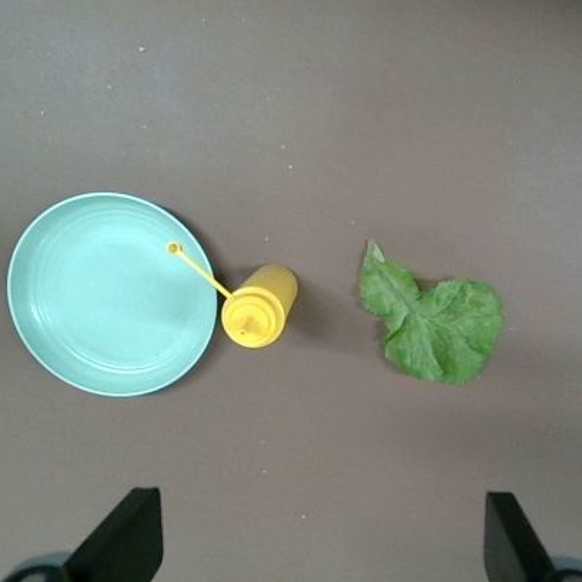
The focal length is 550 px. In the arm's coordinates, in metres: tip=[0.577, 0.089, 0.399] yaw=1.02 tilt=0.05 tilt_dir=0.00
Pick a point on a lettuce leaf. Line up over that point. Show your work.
Lettuce leaf: pixel (444, 328)
Going straight down, the gripper lands at: (339, 300)
Offset right in the image ≈ 0.104 m
Offset up in the image ≈ -0.029 m
Image right, in the arm's axes = (cos(yaw), sin(yaw)) = (cos(1.02), sin(1.02)) = (0.523, 0.852)
Image up, in the arm's axes = (-sin(yaw), cos(yaw)) = (-0.852, 0.523)
Move = offset right × image right + offset up × image up = 0.104 × (0.523, 0.852) + (-0.029) × (-0.852, 0.523) = (0.079, 0.073) m
Target = tip + move = (0.577, 0.089) + (0.079, 0.073) = (0.656, 0.162) m
Distance to move = √(0.079² + 0.073²) = 0.108 m
Lined up to begin with (within 0.02 m)? 0.108 ≥ 0.02, so no
